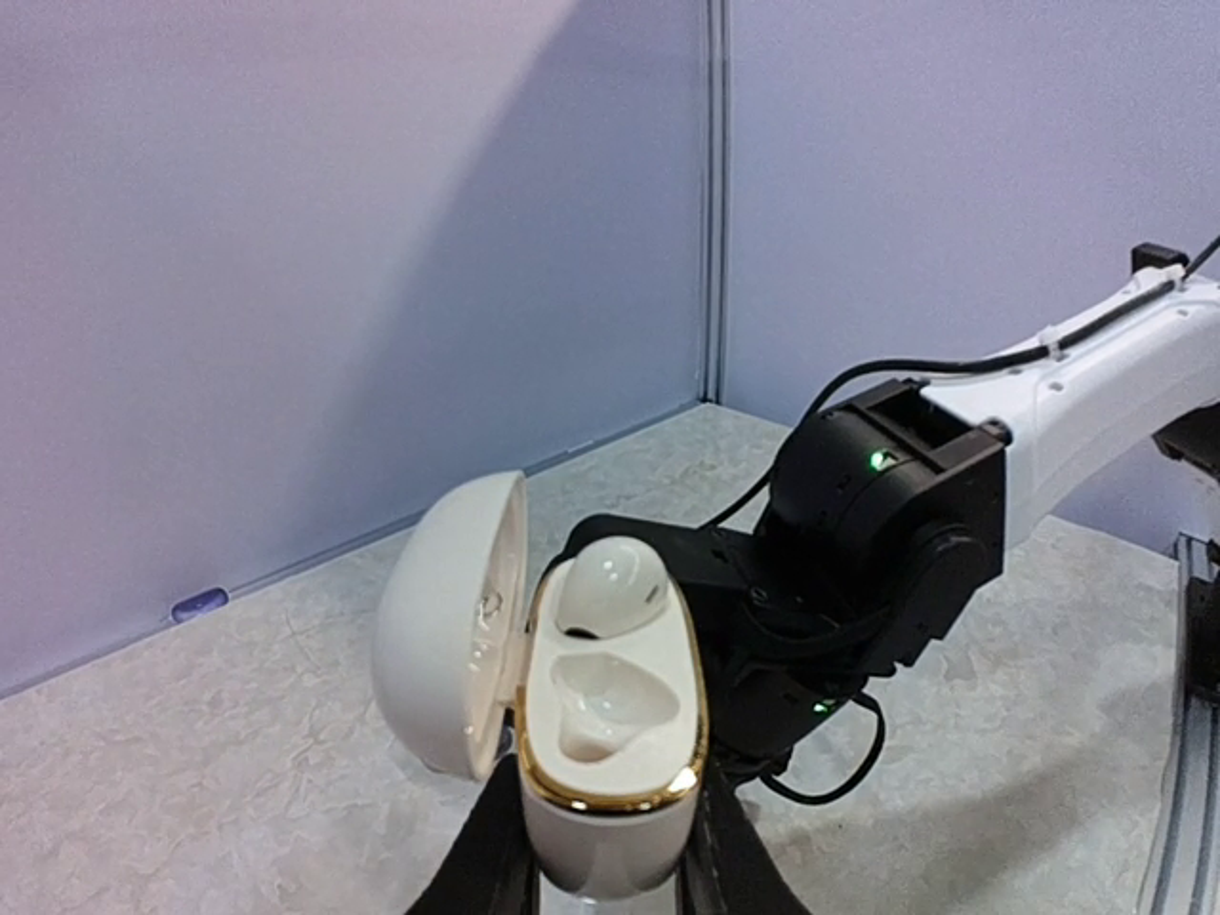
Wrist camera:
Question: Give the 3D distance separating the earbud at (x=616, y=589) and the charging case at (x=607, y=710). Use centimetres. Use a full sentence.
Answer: Going straight from the earbud at (x=616, y=589) to the charging case at (x=607, y=710) covers 1.7cm.

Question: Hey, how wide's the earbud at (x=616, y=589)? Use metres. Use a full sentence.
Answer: From the image, the width of the earbud at (x=616, y=589) is estimated at 0.014m.

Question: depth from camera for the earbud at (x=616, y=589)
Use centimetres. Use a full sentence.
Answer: Looking through the camera, the earbud at (x=616, y=589) is about 8.5cm away.

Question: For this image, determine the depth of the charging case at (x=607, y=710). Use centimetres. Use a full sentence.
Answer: In camera coordinates, the charging case at (x=607, y=710) has a depth of 7.3cm.

